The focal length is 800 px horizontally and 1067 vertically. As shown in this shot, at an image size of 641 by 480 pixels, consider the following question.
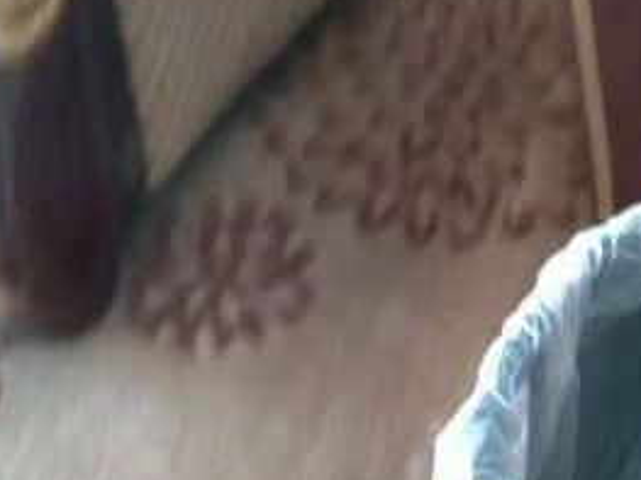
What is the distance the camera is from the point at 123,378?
2.514ft

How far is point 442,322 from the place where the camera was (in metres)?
0.80

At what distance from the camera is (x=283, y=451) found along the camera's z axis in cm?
69.8

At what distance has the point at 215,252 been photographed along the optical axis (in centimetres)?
88.8

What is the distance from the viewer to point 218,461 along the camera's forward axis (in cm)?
69.4

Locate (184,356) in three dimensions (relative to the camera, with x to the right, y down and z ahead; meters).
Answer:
(-0.129, 0.086, 0.782)

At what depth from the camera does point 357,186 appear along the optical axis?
958 mm

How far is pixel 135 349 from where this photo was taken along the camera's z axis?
0.79m

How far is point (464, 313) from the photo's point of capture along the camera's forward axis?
2.681ft

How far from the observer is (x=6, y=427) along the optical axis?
0.73 m
